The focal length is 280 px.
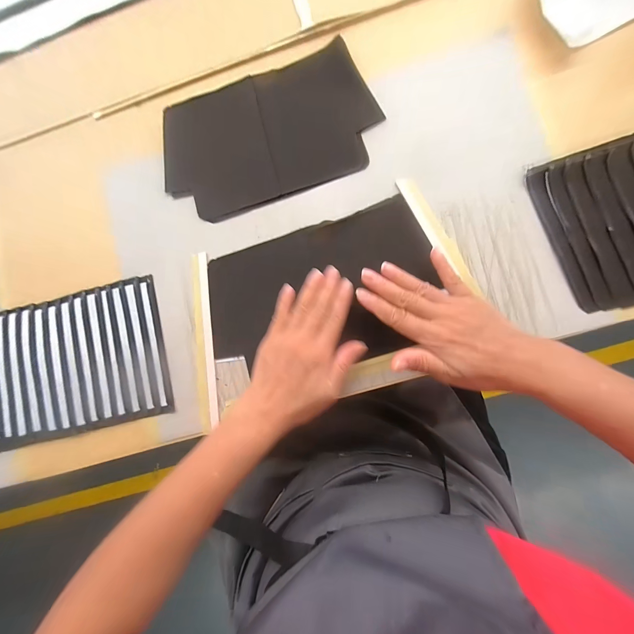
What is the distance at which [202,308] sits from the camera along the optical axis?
35.0cm

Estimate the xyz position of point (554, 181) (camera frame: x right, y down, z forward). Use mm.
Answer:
(263, -150, 316)

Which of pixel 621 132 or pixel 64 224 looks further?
pixel 64 224

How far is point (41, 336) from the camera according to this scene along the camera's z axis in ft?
1.19

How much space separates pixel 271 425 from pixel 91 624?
181 mm

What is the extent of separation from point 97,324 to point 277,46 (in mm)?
426

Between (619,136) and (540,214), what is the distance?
119mm

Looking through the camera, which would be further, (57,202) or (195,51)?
(195,51)

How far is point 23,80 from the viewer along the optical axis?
432 mm

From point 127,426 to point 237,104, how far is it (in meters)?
0.42

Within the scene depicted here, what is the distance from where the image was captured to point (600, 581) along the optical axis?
18.7 centimetres

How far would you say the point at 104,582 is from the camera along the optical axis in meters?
0.22

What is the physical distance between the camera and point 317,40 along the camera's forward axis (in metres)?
0.36

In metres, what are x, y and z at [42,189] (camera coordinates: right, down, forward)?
(-0.363, -0.168, 0.377)

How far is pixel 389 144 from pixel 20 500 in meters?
2.17

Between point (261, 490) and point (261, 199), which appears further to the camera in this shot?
point (261, 490)

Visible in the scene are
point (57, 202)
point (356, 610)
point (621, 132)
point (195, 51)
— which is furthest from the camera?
point (195, 51)

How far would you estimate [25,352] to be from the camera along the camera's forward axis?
0.36 meters

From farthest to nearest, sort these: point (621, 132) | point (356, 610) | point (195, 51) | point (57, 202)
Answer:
1. point (195, 51)
2. point (57, 202)
3. point (621, 132)
4. point (356, 610)

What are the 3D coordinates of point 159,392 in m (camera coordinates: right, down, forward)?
(-0.191, 0.091, 0.344)

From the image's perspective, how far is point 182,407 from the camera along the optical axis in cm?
34.1

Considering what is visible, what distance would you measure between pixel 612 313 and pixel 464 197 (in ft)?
0.64

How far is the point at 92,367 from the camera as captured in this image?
1.156ft
